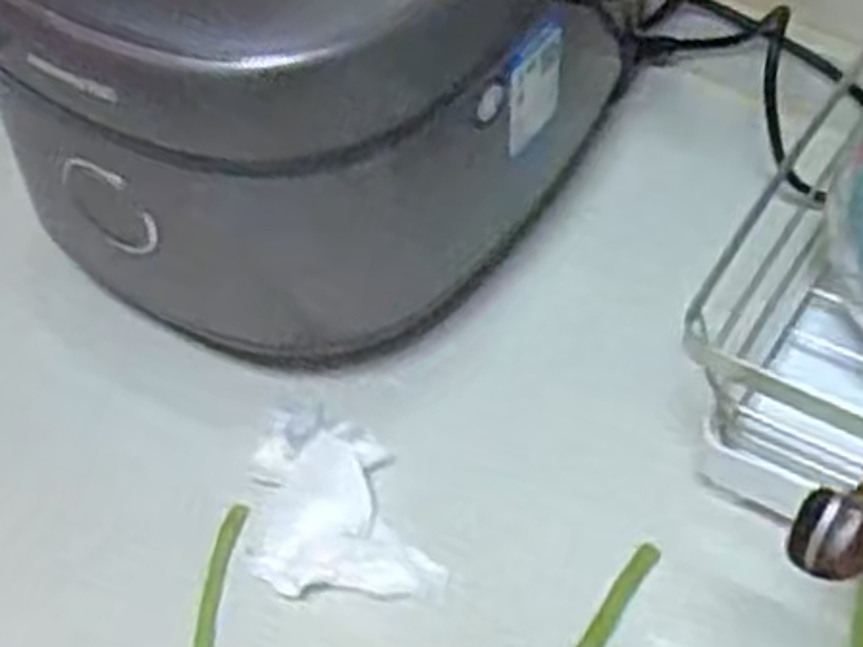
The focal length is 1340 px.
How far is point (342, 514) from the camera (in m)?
0.624
